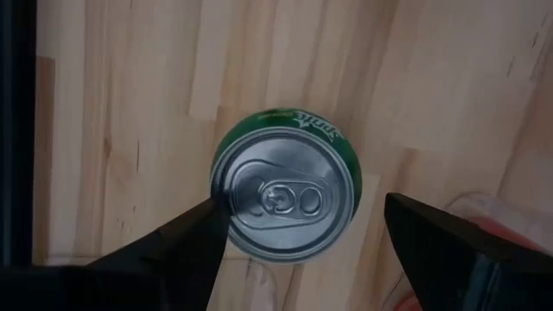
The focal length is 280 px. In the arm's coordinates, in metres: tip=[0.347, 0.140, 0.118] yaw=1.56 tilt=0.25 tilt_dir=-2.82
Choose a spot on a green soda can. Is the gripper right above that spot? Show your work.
Green soda can: pixel (285, 192)
Spot straight below the gripper: (304, 206)
Gap right in the picture ≈ -0.007 m
Gap up in the picture ≈ 0.007 m
Picture right, in the arm's axes = (cos(yaw), sin(yaw)) = (cos(1.56), sin(1.56)) = (0.011, 1.000)
Picture up, in the arm's axes = (-sin(yaw), cos(yaw)) = (-1.000, 0.011)
Move = gap right * picture right + gap up * picture up = -0.007 * (0.011, 1.000) + 0.007 * (-1.000, 0.011) = (-0.007, -0.007) m
Goal = tip + move = (0.347, 0.140) + (-0.007, -0.007) = (0.340, 0.133) m
Distance to move = sqrt((-0.007)^2 + (-0.007)^2) = 0.010 m
Lined up (within 0.02 m)? 0.010 < 0.02, so yes
